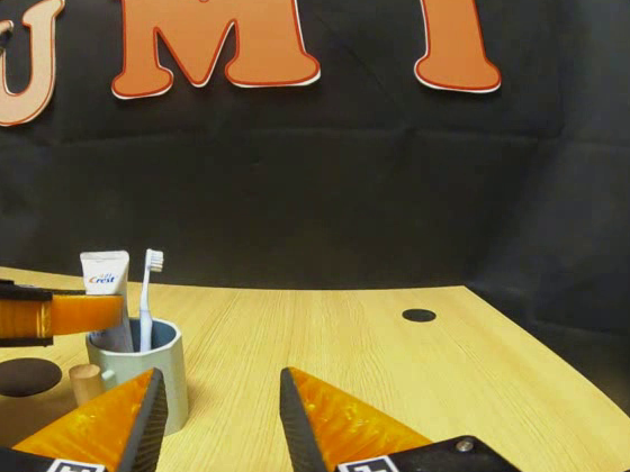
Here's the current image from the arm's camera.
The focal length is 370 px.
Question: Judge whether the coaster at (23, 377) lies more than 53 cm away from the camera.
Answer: no

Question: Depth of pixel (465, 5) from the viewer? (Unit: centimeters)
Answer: 44.4 cm

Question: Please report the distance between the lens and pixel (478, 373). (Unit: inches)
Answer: 13.9 in

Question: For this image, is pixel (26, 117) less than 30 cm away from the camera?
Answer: no

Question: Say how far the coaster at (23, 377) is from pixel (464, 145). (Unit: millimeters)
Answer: 709 mm

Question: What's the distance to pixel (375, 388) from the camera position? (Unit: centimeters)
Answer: 34.1 cm

